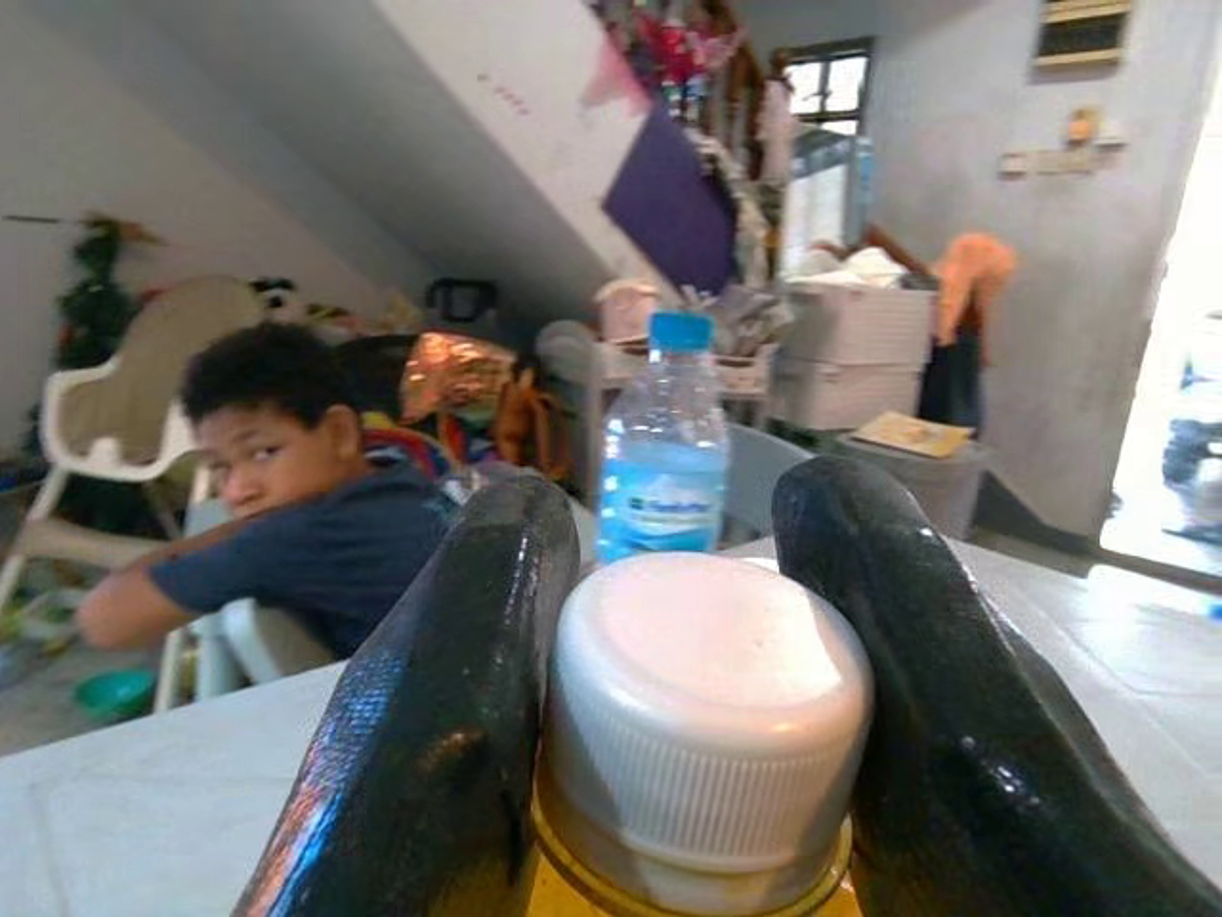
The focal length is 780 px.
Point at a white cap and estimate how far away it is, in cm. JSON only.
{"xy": [705, 717], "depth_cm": 5.9}
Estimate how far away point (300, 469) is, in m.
0.846
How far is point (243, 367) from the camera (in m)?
0.842
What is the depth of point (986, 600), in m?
0.067
